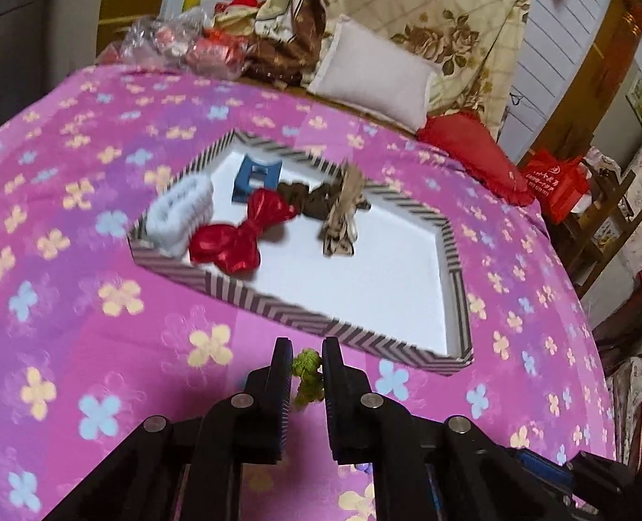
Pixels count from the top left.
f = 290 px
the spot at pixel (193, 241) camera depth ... 24.1 cm
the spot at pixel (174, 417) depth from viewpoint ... 15.9 cm
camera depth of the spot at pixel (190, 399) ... 17.2 cm
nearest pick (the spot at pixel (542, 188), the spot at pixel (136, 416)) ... The spot at pixel (136, 416)
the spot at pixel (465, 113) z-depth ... 87.2 cm
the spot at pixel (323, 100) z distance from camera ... 78.0 cm
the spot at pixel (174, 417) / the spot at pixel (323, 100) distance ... 87.4 cm
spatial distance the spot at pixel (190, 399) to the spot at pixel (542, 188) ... 144.6 cm
